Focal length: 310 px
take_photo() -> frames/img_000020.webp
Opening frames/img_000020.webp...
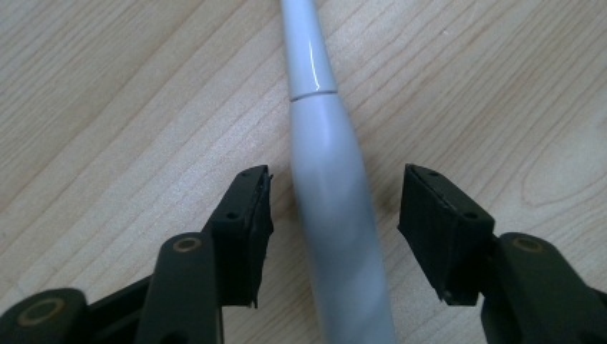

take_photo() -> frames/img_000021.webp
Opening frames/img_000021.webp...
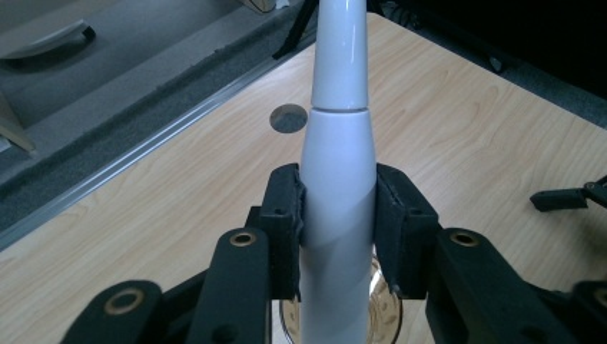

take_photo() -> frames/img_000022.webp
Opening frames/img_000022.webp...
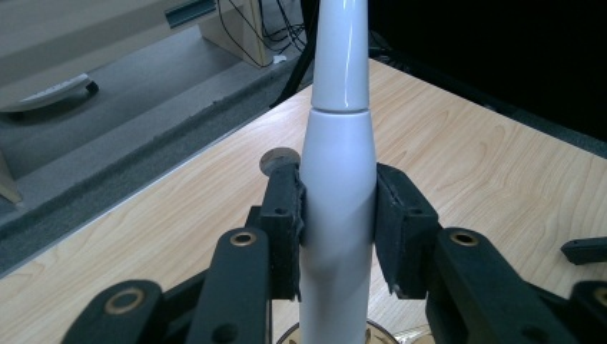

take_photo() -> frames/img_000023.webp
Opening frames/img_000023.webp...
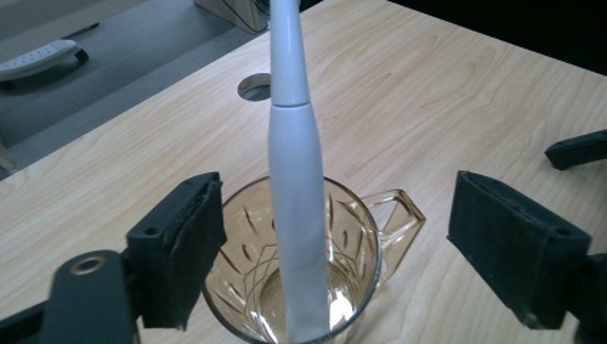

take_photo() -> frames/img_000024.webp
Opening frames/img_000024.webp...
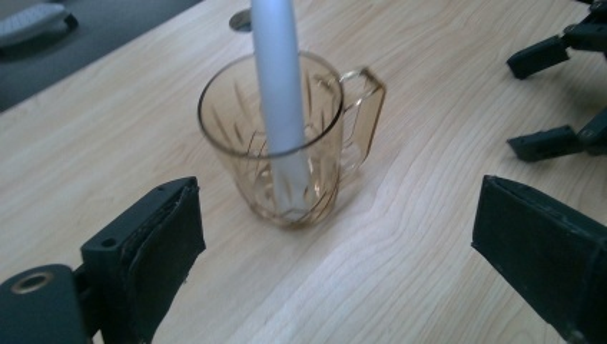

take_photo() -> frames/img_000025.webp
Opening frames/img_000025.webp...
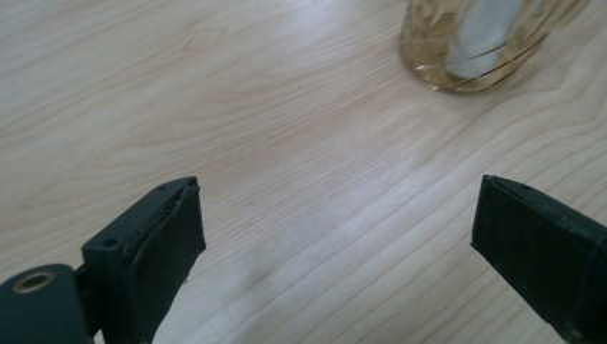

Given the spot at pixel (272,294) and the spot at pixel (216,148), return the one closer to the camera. the spot at pixel (272,294)
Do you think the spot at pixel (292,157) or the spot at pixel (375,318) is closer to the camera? the spot at pixel (375,318)
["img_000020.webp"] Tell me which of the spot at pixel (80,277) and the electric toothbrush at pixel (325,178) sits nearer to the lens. the electric toothbrush at pixel (325,178)
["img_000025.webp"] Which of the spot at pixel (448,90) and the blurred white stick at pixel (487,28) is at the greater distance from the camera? the spot at pixel (448,90)
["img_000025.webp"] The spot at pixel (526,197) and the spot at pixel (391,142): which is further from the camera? the spot at pixel (391,142)
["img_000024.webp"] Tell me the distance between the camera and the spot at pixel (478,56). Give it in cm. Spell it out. thirty-one centimetres
